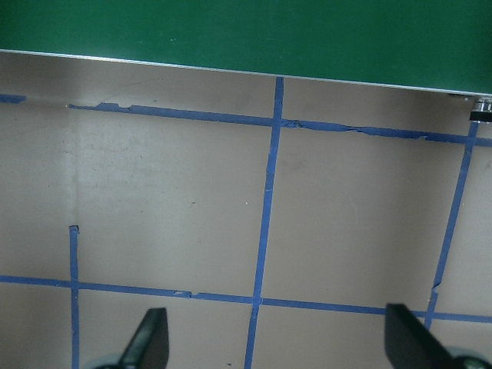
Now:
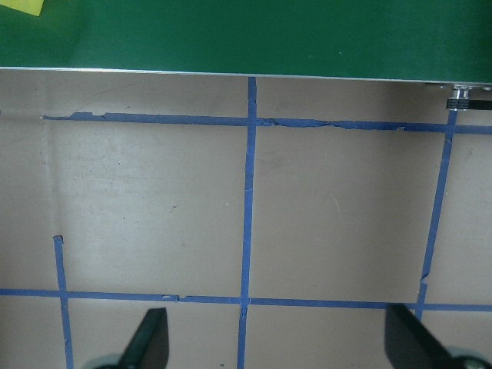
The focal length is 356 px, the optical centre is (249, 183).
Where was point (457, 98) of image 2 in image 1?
[481, 110]
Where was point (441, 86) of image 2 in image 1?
[466, 98]
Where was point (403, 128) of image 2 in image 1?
[425, 138]
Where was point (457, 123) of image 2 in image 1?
[477, 135]
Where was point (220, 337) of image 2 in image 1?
[229, 336]
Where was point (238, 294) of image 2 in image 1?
[251, 293]
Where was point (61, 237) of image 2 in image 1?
[77, 227]
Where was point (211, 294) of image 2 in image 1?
[223, 292]
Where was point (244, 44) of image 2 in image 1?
[280, 44]
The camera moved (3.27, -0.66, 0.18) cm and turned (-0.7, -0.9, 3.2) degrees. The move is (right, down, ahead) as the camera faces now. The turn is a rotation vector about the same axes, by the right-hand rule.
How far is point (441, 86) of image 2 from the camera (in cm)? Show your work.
In image 1: (466, 98)
Lens distortion: small
Without the rotation = (466, 98) rotated by (0.7, 0.9, -3.2) degrees = (469, 80)
Shift in x = 469 − 441 = 28 px
Pixels from centre = 469 − 249 = 220 px
Depth = (focal length × move right − pixels from centre × move ahead) / shift = (356 × 3.27 − 220 × 0.18) / 28 = (1164.12 − 39.6) / 28 = 1124.52 / 28 = 40.2 cm
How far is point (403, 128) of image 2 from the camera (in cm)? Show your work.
In image 1: (425, 138)
Lens distortion: small
Without the rotation = (425, 138) rotated by (0.7, 0.9, -3.2) degrees = (429, 123)
Shift in x = 429 − 403 = 26 px
Pixels from centre = 429 − 249 = 180 px
Depth = (focal length × move right − pixels from centre × move ahead) / shift = (356 × 3.27 − 180 × 0.18) / 26 = (1164.12 − 32.4) / 26 = 1131.72 / 26 = 43.5 cm
